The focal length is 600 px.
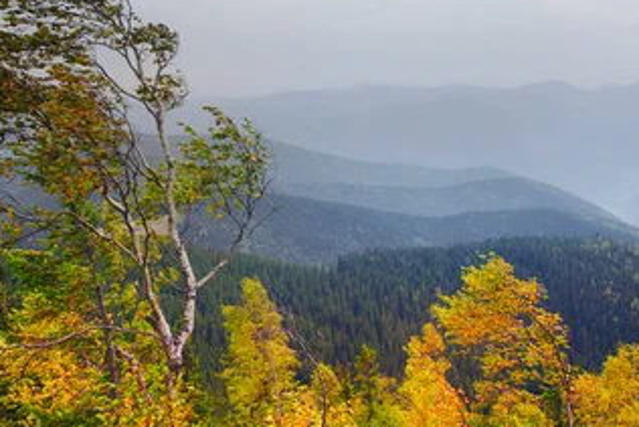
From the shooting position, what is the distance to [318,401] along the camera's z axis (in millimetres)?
19838

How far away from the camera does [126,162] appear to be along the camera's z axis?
15.2 metres

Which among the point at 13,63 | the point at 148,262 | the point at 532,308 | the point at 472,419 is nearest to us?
the point at 13,63

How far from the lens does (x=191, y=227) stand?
17331 millimetres

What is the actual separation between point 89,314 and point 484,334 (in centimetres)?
1490

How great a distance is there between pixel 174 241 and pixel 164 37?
17.8 ft

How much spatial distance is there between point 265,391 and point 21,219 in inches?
1170

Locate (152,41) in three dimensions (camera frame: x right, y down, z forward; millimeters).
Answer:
(-4376, -4478, 15797)

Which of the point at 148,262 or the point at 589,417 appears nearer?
the point at 148,262

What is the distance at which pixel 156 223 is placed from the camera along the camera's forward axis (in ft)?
64.7

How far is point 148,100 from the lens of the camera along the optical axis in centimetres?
1596

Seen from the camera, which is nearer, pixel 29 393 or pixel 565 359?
pixel 29 393

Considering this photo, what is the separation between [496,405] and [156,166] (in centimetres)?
2100

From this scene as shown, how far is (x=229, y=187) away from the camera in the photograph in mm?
17018

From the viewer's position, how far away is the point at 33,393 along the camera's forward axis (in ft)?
50.9

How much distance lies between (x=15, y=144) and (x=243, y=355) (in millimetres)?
32772

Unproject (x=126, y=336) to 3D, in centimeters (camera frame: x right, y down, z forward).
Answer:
(-715, 458, 2198)

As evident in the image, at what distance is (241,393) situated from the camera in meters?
43.3

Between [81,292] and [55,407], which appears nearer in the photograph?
[55,407]

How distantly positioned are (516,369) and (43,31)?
21691 mm

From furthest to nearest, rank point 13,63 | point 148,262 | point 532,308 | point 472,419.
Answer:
1. point 472,419
2. point 532,308
3. point 148,262
4. point 13,63

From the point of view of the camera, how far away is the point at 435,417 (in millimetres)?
30967

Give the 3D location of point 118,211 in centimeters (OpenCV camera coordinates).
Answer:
(-560, -4, 1661)
